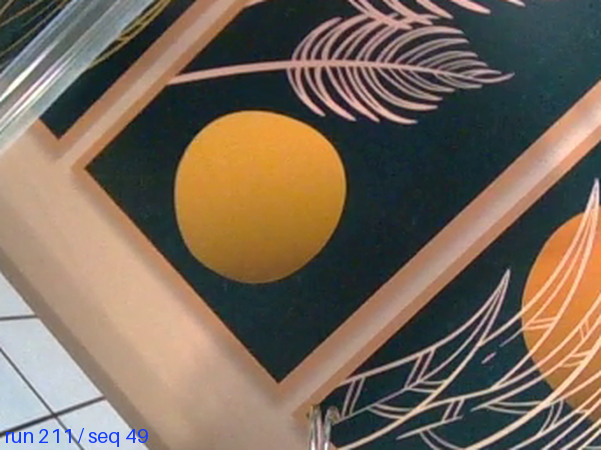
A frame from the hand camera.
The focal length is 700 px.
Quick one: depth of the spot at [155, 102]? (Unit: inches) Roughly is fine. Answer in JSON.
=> {"answer_in": 29}
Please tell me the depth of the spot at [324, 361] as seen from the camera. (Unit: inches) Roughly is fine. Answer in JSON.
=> {"answer_in": 27}
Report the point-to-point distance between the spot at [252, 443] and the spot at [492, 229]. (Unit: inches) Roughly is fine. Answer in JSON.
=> {"answer_in": 13}
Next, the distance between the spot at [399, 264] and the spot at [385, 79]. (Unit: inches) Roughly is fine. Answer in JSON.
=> {"answer_in": 7}
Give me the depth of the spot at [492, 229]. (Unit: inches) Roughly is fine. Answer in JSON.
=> {"answer_in": 27}
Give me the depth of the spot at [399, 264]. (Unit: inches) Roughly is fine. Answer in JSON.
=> {"answer_in": 27}
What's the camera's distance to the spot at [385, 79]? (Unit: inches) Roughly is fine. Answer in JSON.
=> {"answer_in": 28}
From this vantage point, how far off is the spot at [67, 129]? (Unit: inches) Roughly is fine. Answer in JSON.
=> {"answer_in": 30}
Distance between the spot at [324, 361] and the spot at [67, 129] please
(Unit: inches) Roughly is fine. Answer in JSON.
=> {"answer_in": 15}
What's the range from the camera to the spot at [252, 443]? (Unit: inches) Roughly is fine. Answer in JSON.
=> {"answer_in": 27}
